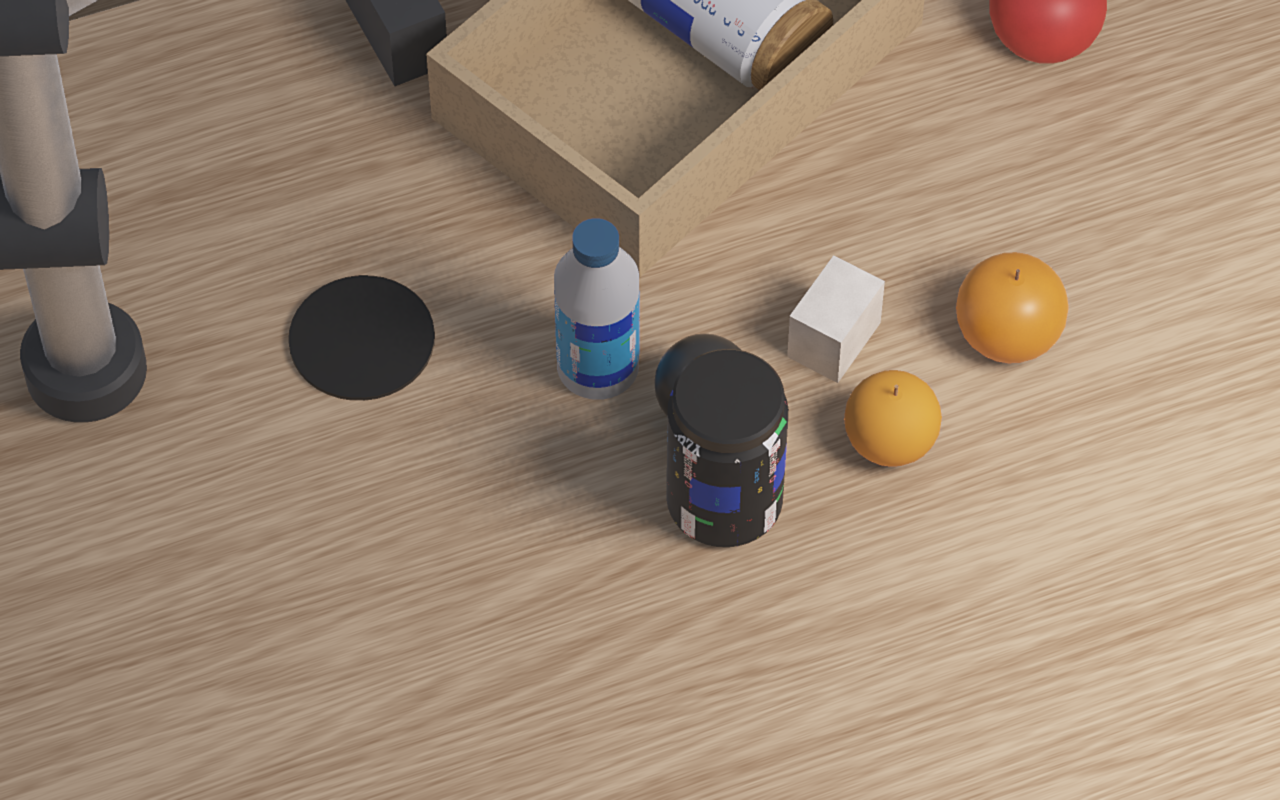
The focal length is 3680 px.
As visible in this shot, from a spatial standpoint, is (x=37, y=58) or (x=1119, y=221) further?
(x=1119, y=221)

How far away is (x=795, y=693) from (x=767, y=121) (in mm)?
420

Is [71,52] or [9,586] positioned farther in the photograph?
[71,52]

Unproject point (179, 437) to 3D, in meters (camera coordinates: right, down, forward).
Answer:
(-0.308, 0.025, 2.463)

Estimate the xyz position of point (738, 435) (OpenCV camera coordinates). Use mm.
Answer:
(62, 22, 2308)

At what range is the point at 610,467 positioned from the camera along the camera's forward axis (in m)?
2.451

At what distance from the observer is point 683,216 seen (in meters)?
2.527

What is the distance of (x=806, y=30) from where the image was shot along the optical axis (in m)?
2.562

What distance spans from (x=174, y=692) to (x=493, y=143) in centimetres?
46.0

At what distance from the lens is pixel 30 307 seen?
99.16 inches

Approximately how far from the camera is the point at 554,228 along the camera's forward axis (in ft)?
8.377

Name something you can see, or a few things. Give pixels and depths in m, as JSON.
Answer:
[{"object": "block", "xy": [835, 319], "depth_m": 2.453}, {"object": "jar", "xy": [744, 32], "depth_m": 2.553}]

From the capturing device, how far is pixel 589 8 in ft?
8.700

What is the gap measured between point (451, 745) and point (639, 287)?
0.370 meters

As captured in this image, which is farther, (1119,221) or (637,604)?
(1119,221)

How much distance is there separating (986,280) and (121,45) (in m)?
0.655

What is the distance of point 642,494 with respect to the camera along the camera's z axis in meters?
2.440

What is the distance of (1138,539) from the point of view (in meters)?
2.422
